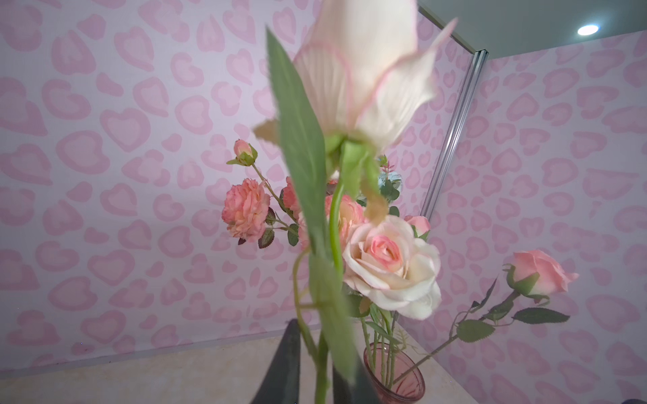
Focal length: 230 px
If the pink rosebud @ x=533, y=261 stays put and the vase @ x=407, y=390 is nudged so they separate, which way is the vase @ x=407, y=390 nudged, right or left, as the camera sees it? left
If you cropped inward from the right edge of this photo, which would be cut off first, the pink rosebud @ x=533, y=261 or the vase @ x=407, y=390? the pink rosebud
Scanning this photo from bottom to top, which do you reach first, the pink rosebud @ x=533, y=261 or the vase @ x=407, y=390? the vase
